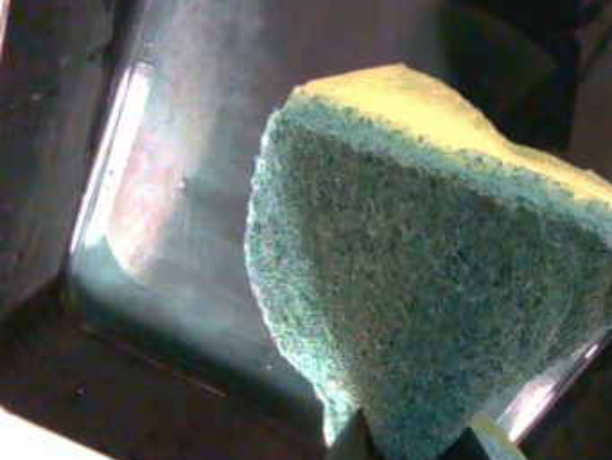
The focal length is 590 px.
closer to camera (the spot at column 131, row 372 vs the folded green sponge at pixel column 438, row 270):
The folded green sponge at pixel column 438, row 270
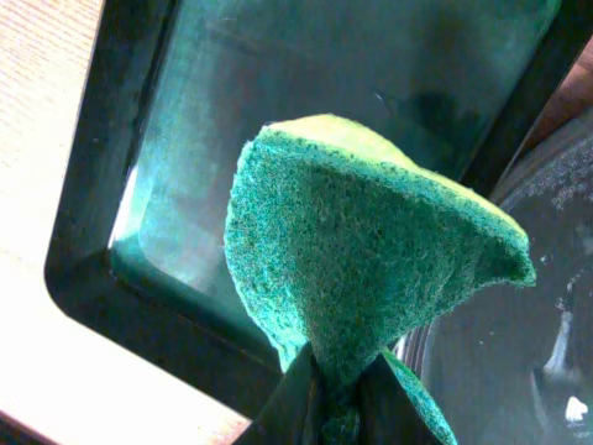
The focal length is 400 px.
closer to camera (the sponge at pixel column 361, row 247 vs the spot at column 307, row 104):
The sponge at pixel column 361, row 247
